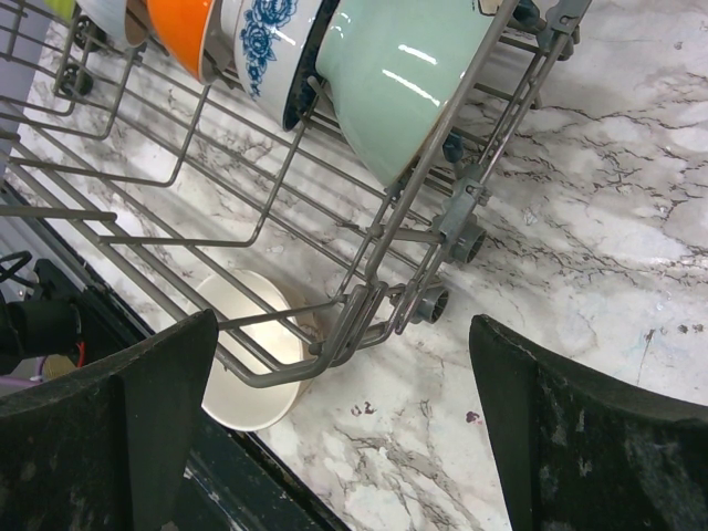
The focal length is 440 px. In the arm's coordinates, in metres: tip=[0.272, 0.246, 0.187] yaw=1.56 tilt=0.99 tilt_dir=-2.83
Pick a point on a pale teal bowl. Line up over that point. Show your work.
Pale teal bowl: pixel (394, 58)
Going straight down, the gripper lands at: (462, 305)
Gap right in the picture ≈ 0.007 m (as if seen from straight overhead; perspective puts the point's pixel left of the landing spot)
Gap up in the picture ≈ 0.110 m
Picture right, in the arm's axes = (cos(yaw), sin(yaw)) = (cos(1.56), sin(1.56)) = (0.011, 1.000)
Picture up, in the arm's axes = (-sin(yaw), cos(yaw)) = (-1.000, 0.011)
Move = gap right · picture right + gap up · picture up = 0.007 · (0.011, 1.000) + 0.110 · (-1.000, 0.011) = (-0.110, 0.008) m
Goal = tip + move = (0.272, 0.246) + (-0.110, 0.008) = (0.162, 0.254) m
Distance to move = √((-0.110)² + 0.008²) = 0.110 m
Lined up already (within 0.02 m)? 0.110 ≥ 0.02, so no
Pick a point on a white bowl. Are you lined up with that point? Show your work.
White bowl: pixel (124, 27)
Going straight down, the gripper lands at: (462, 305)
Gap right in the picture ≈ -0.216 m
Gap up in the picture ≈ 0.209 m
Picture right, in the arm's axes = (cos(yaw), sin(yaw)) = (cos(1.56), sin(1.56)) = (0.011, 1.000)
Picture up, in the arm's axes = (-sin(yaw), cos(yaw)) = (-1.000, 0.011)
Move = gap right · picture right + gap up · picture up = -0.216 · (0.011, 1.000) + 0.209 · (-1.000, 0.011) = (-0.211, -0.214) m
Goal = tip + move = (0.272, 0.246) + (-0.211, -0.214) = (0.061, 0.032) m
Distance to move = √((-0.211)² + (-0.214)²) = 0.301 m
Lined up (within 0.02 m)? 0.301 ≥ 0.02, so no
